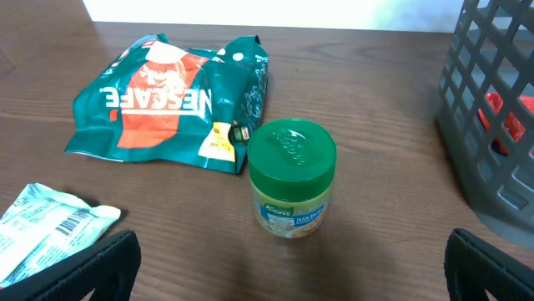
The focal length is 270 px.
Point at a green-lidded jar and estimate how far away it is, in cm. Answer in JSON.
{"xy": [292, 145], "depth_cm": 20.0}
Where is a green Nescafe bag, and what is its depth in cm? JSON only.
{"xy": [169, 107], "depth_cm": 29.1}
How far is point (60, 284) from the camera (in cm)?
6.0
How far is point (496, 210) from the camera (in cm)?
22.2
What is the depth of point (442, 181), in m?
0.28
